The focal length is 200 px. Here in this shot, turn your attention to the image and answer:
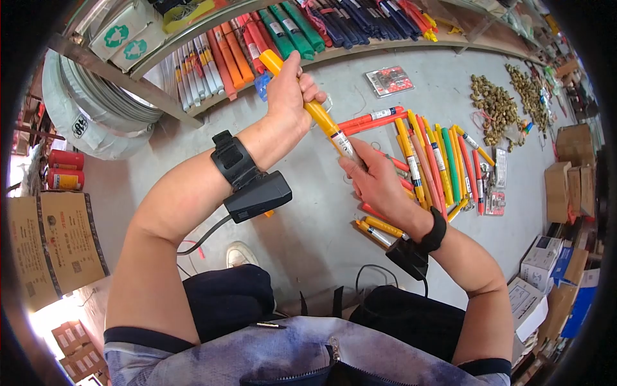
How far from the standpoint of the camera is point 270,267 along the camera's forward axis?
52.0cm

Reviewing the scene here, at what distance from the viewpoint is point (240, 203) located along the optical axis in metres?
0.189

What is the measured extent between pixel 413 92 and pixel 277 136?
22.59 inches

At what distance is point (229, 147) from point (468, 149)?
74.1cm

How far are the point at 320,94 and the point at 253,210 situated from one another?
160mm

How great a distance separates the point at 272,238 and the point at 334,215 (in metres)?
0.179

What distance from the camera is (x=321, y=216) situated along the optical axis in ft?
1.713

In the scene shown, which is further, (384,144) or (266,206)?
(384,144)

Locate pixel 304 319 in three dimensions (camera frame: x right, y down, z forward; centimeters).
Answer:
(-1.0, 17.1, 23.4)

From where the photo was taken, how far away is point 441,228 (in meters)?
0.213

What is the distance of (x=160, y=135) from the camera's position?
51.4 centimetres

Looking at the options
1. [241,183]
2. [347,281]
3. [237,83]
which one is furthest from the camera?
[347,281]

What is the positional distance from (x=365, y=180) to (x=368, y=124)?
13.17 inches

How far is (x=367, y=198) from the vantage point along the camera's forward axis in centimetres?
24.1

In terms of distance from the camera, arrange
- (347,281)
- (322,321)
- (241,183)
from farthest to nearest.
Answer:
(347,281), (322,321), (241,183)

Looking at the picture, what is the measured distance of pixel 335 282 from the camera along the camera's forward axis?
0.521 metres

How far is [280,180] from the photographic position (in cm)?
20.5

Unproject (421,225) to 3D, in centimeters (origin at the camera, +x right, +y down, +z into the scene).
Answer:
(13.9, 3.9, 21.8)

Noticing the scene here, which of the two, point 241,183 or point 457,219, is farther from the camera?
point 457,219

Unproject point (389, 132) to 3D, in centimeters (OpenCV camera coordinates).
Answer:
(22.7, -18.0, 52.4)

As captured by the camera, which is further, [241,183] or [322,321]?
[322,321]

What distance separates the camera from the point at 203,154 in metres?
0.189

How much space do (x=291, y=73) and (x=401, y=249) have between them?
0.267 m
